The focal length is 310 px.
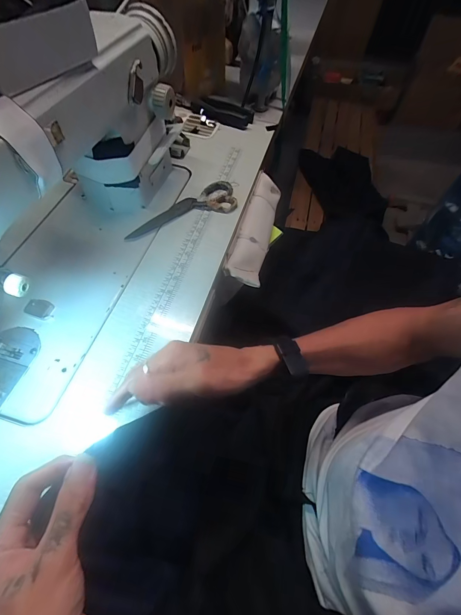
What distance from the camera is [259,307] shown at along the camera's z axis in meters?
0.625

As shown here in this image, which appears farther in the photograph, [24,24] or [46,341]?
[46,341]

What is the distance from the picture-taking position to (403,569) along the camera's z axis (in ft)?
0.879

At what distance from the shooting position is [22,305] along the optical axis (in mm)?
396

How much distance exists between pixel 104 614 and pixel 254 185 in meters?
0.573

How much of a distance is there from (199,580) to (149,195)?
1.702ft

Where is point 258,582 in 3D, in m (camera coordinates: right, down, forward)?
(0.037, 0.355, 0.397)

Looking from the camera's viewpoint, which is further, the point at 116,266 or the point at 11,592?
the point at 116,266

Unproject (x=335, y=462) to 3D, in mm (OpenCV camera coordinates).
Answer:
(136, 200, 398)

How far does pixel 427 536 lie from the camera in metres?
0.251

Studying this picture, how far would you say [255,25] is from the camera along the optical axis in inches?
23.60

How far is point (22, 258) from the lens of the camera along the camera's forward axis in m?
0.420

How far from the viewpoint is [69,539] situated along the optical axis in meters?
0.200

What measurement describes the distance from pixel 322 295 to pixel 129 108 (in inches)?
17.35

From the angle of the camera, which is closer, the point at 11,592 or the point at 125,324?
the point at 11,592

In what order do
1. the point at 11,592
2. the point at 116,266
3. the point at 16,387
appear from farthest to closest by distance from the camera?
the point at 116,266
the point at 16,387
the point at 11,592

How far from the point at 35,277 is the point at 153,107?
28.9cm

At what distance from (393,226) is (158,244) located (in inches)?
59.01

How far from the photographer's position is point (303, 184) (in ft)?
3.442

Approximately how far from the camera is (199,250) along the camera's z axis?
0.469m

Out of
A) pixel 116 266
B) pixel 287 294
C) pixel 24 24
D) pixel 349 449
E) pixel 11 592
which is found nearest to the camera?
pixel 11 592

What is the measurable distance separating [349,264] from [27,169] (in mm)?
553

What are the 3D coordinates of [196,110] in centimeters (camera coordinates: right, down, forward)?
(-7.4, -42.3, 65.9)
